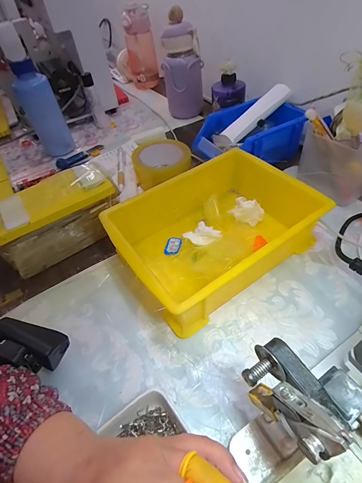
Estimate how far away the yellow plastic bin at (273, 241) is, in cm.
36.1
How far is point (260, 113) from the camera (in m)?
0.491
